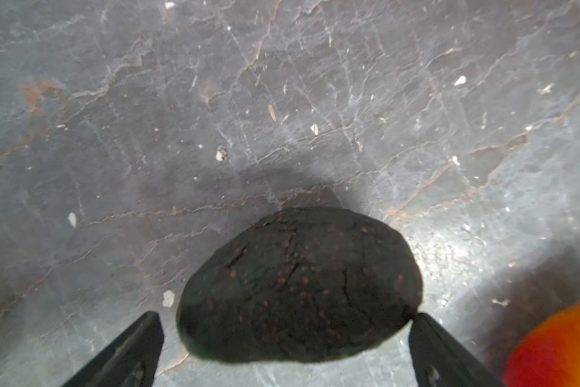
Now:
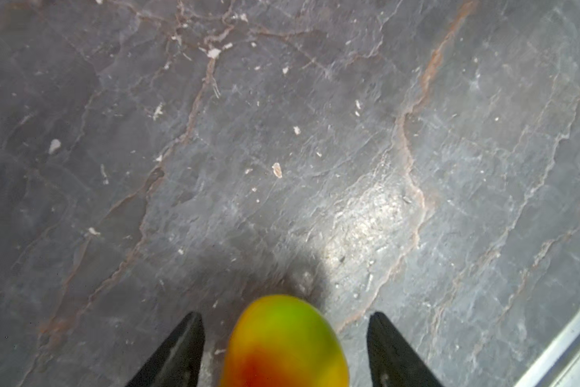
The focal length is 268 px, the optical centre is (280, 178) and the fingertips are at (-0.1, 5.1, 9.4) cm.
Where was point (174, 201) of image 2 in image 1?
[523, 168]
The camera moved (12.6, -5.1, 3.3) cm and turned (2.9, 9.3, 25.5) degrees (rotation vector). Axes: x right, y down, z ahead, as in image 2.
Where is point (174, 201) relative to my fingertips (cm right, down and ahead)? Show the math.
Match in image 1: (523, 168)
Lens distortion: small
Corrected for the turn = (523, 168) rotated by (-2.9, -9.3, -25.5) degrees = (432, 99)
Parallax in x = 432 - 174 = 258 px
Pixels from centre = 432 - 280 = 152 px
Depth = (focal length * move right - pixels from centre * move ahead) / parallax = (268 * 12.6 - 152 * 3.3) / 258 = (3376.8 - 501.6) / 258 = 2875.2 / 258 = 11.1 cm
Right of the camera = (x - centre x) * depth / focal length = (174 - 280) * 11.1 / 268 = -4.4 cm
Down from the camera = (y - centre y) * depth / focal length = (201 - 178) * 11.1 / 268 = 1.0 cm
From the fingertips = (right, down, depth) - fingertips = (-4.4, 1.0, 11.1) - (-0.1, 5.1, 9.4) = (-4.3, -4.1, 1.7) cm
Between the fingers? no
